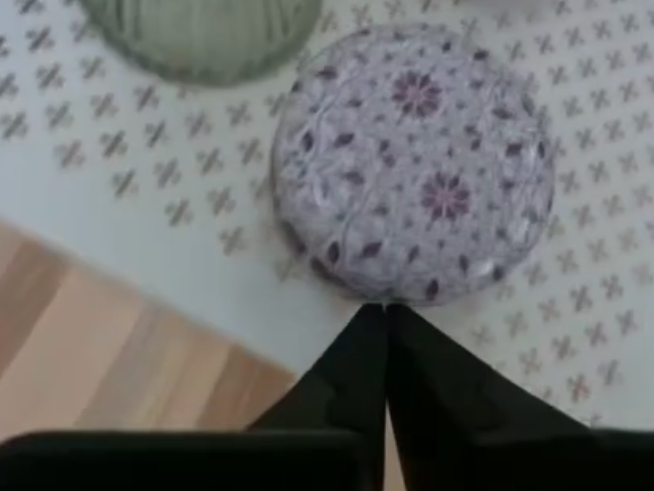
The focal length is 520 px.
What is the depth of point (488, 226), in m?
0.11
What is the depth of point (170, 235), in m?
0.13
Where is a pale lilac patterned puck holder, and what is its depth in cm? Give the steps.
Location: (415, 159)
Opposite edges: (273, 164), (551, 164)
Size in the image = 551 - 273 = 278 px
True size ~ 6.3 cm
Depth = focal length * true size / size in the image = 520 * 6.3 / 278 = 11.8 cm
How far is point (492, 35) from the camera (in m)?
0.16
